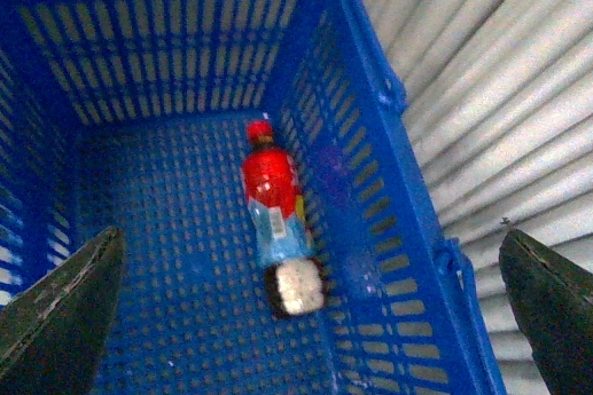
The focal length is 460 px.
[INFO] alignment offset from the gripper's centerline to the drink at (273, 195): 7 millimetres to the left, 247 millimetres down
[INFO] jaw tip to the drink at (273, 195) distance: 429 millimetres
